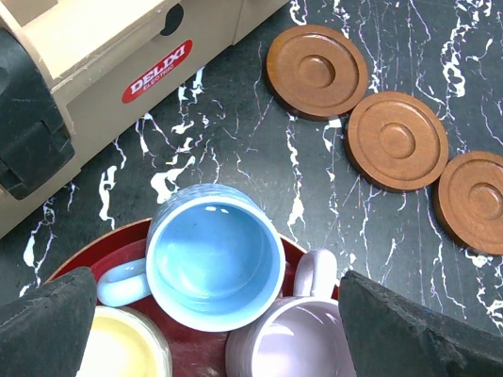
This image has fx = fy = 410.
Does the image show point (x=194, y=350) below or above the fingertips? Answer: below
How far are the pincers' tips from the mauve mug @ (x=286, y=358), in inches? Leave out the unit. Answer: 8.4
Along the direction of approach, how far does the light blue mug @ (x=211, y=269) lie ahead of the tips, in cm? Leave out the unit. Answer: 10.4
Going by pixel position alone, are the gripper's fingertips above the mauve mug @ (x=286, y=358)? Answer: yes
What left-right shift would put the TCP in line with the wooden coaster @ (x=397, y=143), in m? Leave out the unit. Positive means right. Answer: 0.182
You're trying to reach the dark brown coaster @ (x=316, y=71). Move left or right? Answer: right
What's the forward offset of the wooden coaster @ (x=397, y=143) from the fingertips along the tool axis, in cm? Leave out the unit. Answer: 25.0
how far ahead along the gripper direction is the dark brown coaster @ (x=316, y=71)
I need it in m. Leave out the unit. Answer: 0.317
